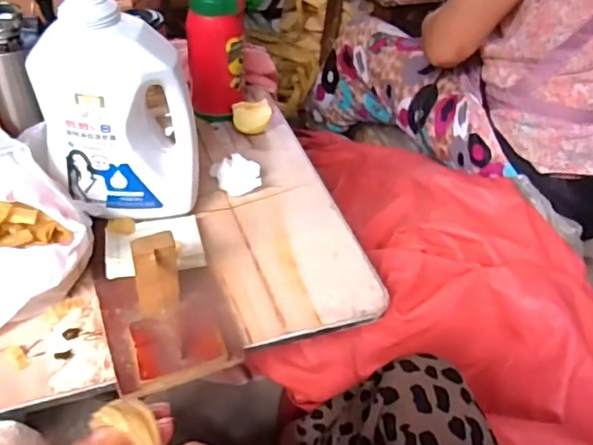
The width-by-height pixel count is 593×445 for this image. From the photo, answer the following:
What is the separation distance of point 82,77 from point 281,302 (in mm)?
299

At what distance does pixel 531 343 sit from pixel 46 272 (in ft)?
1.98

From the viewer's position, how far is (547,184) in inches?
37.00

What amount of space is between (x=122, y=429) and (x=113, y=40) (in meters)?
0.35

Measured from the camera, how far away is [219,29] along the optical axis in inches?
28.01

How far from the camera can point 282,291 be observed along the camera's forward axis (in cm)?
60.1

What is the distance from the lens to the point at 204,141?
2.533ft

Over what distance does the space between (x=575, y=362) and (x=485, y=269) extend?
14.8 cm

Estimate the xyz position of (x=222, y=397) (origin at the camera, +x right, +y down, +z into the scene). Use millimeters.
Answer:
(-137, 311, 1031)

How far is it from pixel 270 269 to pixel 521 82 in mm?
529

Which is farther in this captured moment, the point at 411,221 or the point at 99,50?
the point at 411,221

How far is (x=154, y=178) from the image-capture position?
0.60m

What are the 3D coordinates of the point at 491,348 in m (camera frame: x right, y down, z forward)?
(0.255, 0.164, 0.796)

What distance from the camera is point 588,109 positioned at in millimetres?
867

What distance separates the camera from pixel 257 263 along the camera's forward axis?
62.2cm

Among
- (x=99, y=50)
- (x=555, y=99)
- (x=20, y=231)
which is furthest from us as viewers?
(x=555, y=99)

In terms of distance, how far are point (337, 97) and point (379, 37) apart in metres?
0.17

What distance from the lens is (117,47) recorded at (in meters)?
0.49

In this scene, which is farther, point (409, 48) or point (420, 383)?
point (409, 48)

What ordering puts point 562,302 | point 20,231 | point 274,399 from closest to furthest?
1. point 20,231
2. point 562,302
3. point 274,399

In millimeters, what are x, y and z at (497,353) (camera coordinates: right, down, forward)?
(261, 170, 791)

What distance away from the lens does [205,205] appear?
0.68 m
